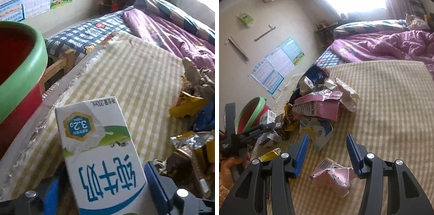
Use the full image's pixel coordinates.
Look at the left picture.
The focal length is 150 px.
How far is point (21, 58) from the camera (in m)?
0.189
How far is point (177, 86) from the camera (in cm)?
21.4
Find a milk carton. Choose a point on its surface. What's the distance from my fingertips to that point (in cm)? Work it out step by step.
Where the fingertips would meet: pixel (106, 165), depth ~ 13.1 cm
Milk carton: pixel (101, 165), depth ~ 9.6 cm
Ahead = object depth - fingertip depth = 9.6 - 13.1 = -3.5 cm
Right of the fingertips ~ -0.4 cm
Down from the fingertips ~ -0.9 cm
Total distance = sqrt(ahead**2 + right**2 + down**2) = sqrt((-3.5)**2 + (-0.4)**2 + (-0.9)**2) = 3.6 cm
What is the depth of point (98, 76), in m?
0.188
